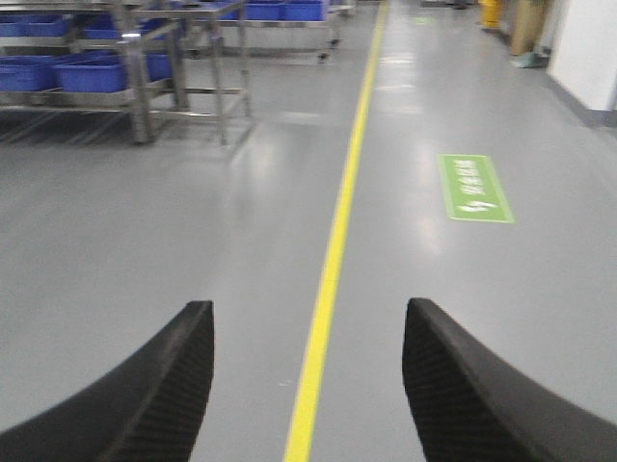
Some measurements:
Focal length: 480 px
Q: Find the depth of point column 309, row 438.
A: 1.2 meters or so.
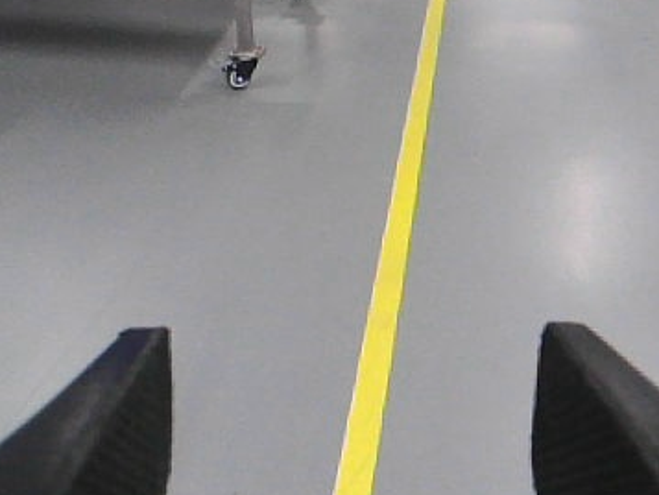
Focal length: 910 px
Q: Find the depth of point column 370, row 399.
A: 1.5 meters or so.
